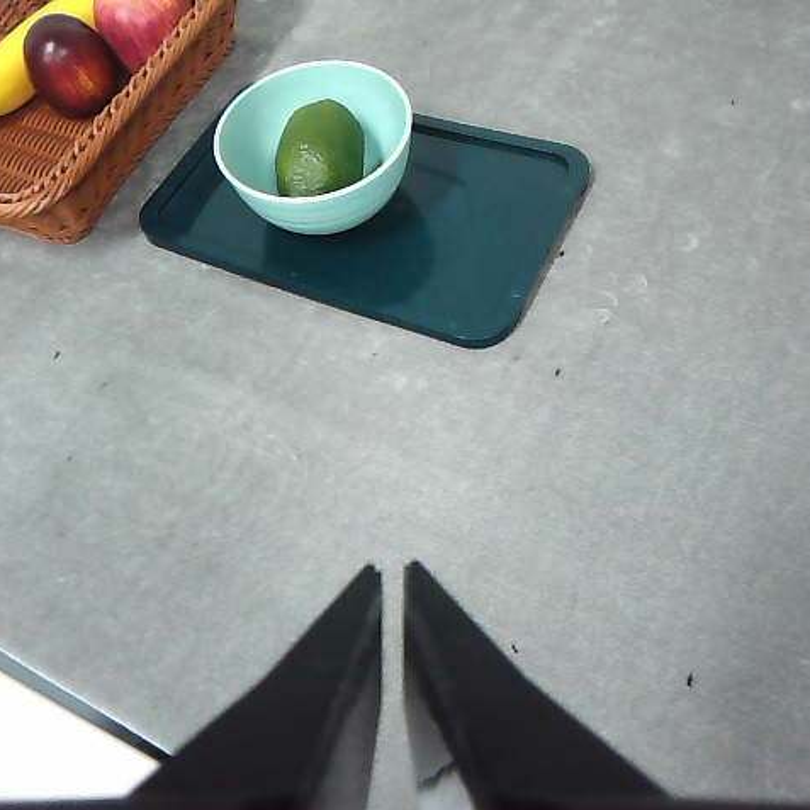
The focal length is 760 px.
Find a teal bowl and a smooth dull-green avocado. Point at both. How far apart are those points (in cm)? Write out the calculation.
Teal bowl: pixel (252, 123), depth: about 47.4 cm
Smooth dull-green avocado: pixel (320, 148), depth: about 45.4 cm
Difference in the image plane: about 4.9 cm
Depth difference = 47.4 - 45.4 = 2.0 cm
Total distance = sqrt(difference in the image plane^2 + depth difference^2) = sqrt(4.9^2 + 2.0^2) = 5.3 cm
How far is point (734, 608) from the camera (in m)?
0.343
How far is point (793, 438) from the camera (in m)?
0.381
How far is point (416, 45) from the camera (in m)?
0.582
